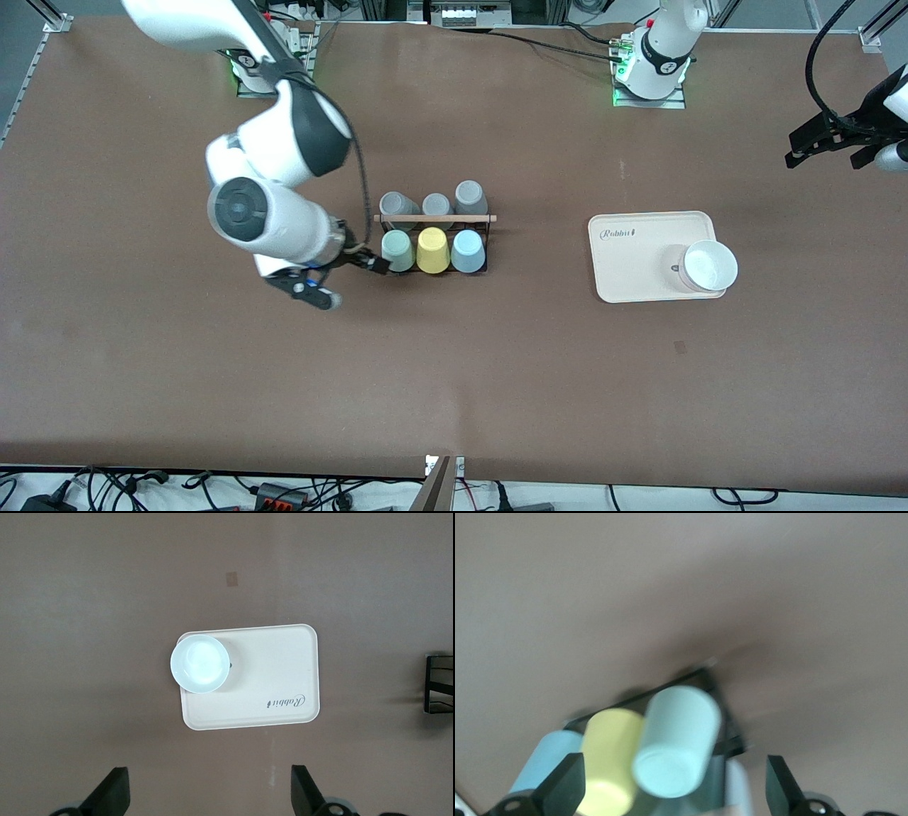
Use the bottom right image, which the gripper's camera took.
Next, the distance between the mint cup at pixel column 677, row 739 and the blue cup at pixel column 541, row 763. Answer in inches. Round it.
Roughly 6 inches
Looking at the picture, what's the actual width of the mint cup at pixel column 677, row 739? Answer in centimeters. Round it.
Roughly 7 centimeters
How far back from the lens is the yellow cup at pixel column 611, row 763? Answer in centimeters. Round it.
Roughly 28 centimeters
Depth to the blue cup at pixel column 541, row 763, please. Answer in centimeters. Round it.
Roughly 32 centimeters
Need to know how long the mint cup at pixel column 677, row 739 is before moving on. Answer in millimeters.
Roughly 105 millimeters
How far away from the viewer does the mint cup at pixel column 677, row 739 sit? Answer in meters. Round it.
Roughly 0.26 meters
